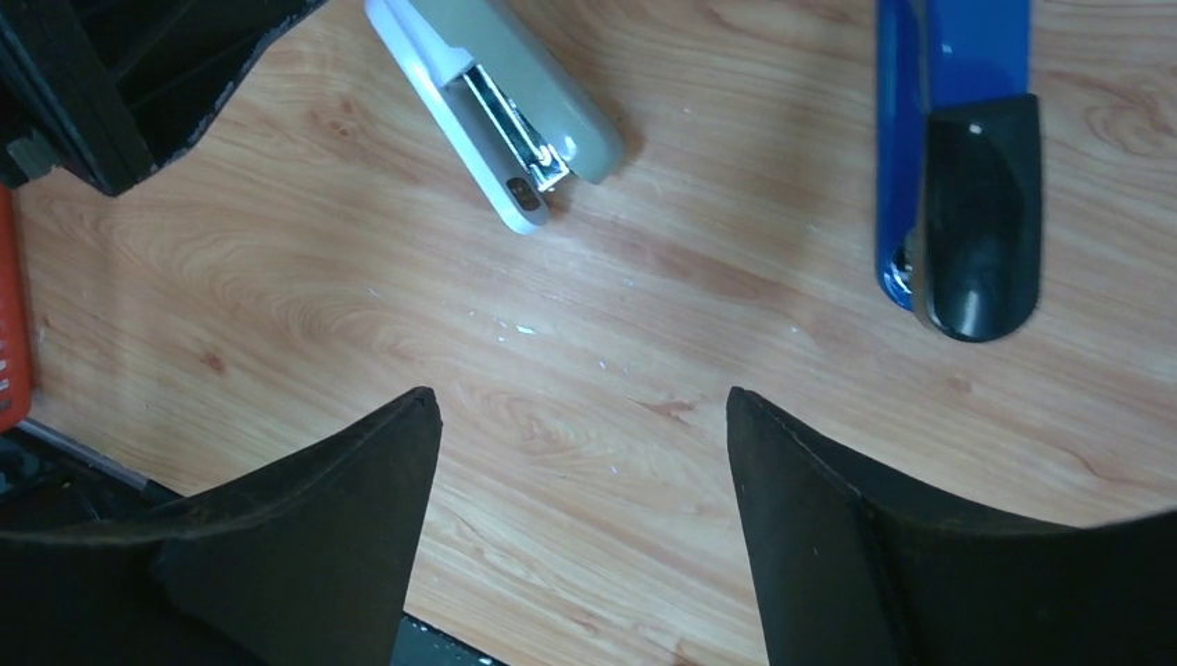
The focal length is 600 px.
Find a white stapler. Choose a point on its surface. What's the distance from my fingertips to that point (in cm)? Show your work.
Where the fingertips would meet: pixel (558, 402), depth ≈ 14.9 cm
White stapler: pixel (529, 131), depth ≈ 21.7 cm
Ahead = object depth - fingertip depth = 21.7 - 14.9 = 6.8 cm
Right of the fingertips ≈ -1.3 cm
Down from the fingertips ≈ -9.1 cm
Straight-line distance = √(ahead² + right² + down²) = √(6.8² + (-1.3)² + (-9.1)²) = 11.4 cm
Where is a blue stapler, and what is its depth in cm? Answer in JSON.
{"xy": [958, 253], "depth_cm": 15.6}
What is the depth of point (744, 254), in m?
0.232
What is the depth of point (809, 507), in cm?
9.2
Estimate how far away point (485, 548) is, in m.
0.327
